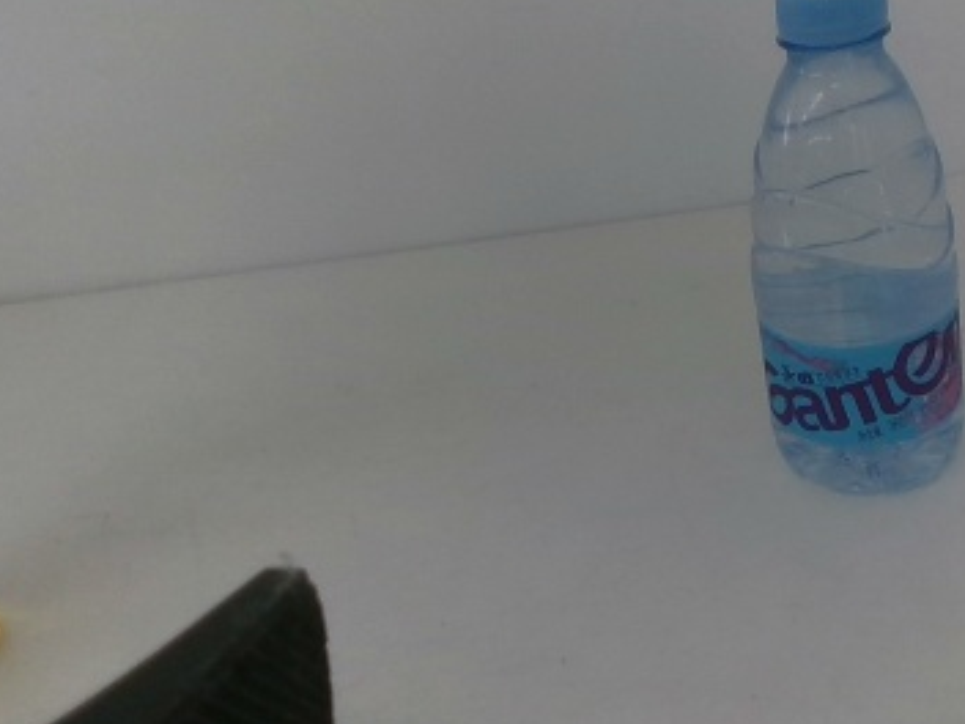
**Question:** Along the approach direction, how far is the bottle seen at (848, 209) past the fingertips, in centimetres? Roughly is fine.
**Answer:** 26 centimetres

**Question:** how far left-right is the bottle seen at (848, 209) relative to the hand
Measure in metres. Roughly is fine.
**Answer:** right 0.06 metres

